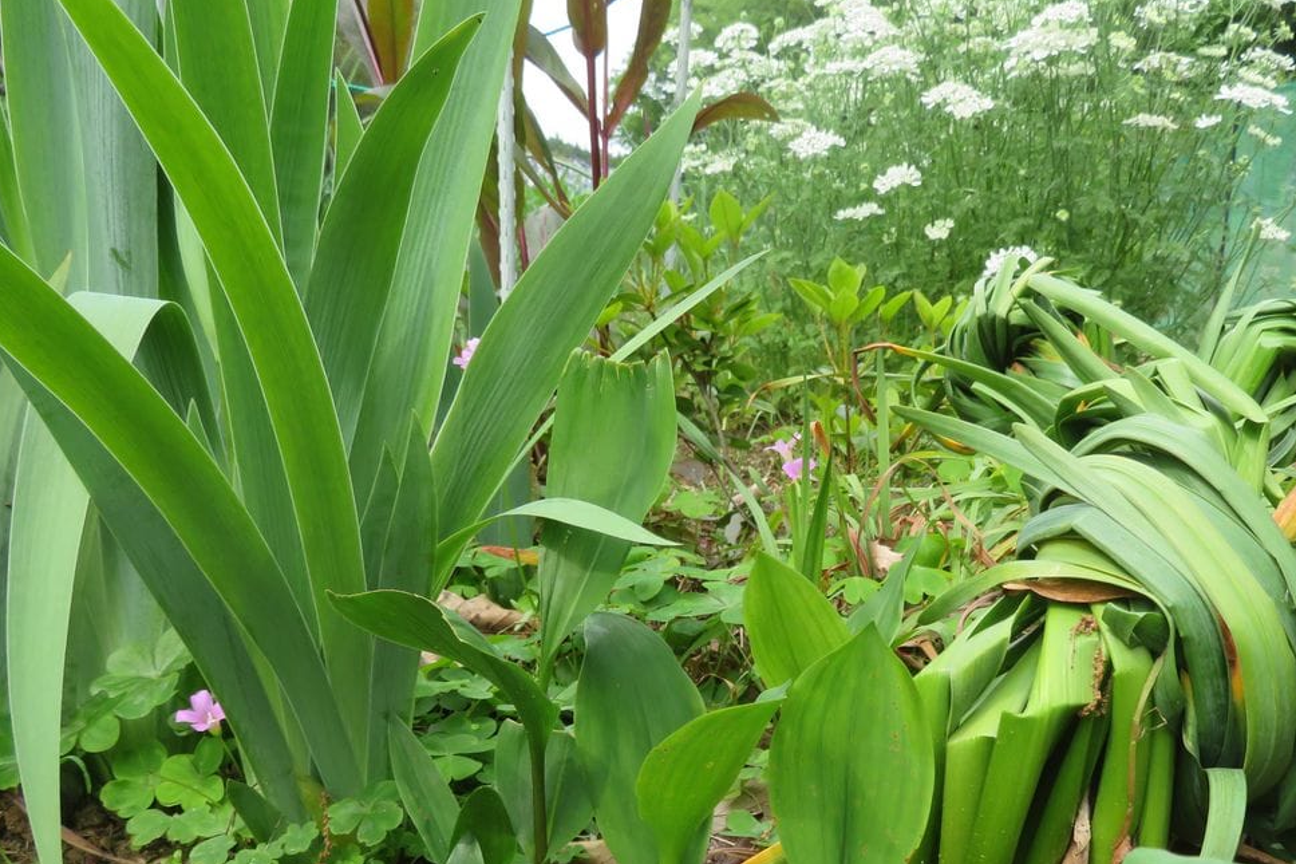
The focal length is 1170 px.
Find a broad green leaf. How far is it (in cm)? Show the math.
Location: (544, 326)
Opposite edges: (438, 524), (694, 99)
Apparent size = √((694 - 438)² + (524 - 99)²) = 496 px
Real size ≈ 24.1 cm
Distance = focal length · real size / apparent size = 1170 · 24.1 / 496 = 56.8 cm
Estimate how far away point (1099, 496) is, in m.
0.446
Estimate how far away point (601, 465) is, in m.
0.573
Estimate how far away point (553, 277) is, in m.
0.563
